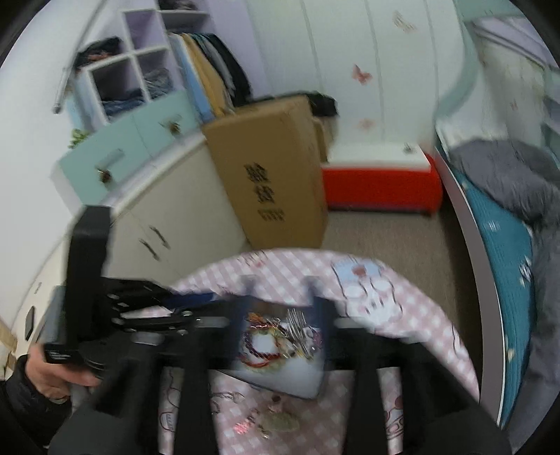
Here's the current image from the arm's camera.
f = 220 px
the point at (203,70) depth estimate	85 cm
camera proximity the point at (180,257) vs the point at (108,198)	the point at (108,198)
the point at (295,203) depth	104 cm
